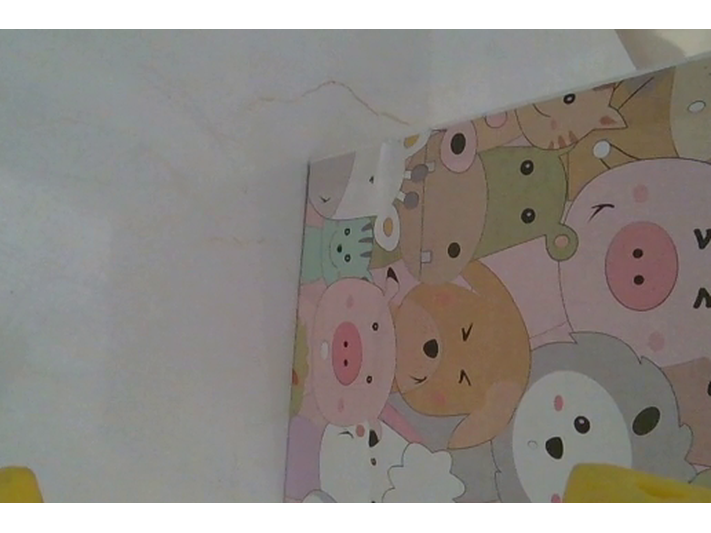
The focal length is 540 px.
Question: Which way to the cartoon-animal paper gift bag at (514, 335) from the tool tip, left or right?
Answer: Right.

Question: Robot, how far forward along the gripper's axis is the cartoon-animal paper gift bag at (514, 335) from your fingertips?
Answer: 96 millimetres.

